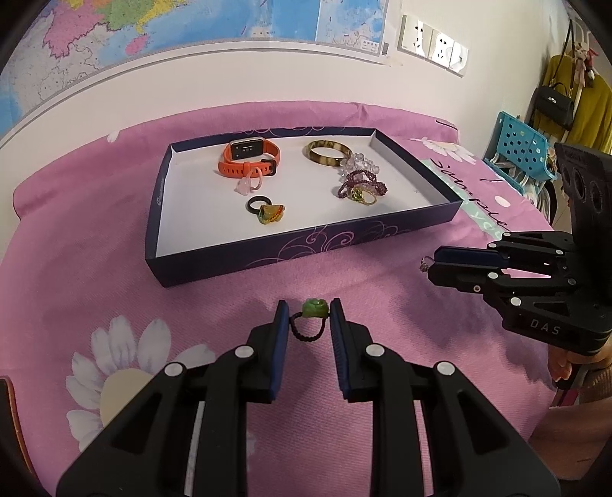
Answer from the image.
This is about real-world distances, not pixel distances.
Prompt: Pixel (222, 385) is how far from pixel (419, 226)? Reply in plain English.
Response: Close to 21.5 cm.

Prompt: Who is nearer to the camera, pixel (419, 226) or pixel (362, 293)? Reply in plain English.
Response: That would be pixel (362, 293).

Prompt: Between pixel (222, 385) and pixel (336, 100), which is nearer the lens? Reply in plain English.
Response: I'd say pixel (222, 385).

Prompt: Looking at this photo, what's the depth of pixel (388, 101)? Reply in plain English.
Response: About 41.0 cm from the camera.

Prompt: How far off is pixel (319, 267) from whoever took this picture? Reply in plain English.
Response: Estimated at 17.5 cm.

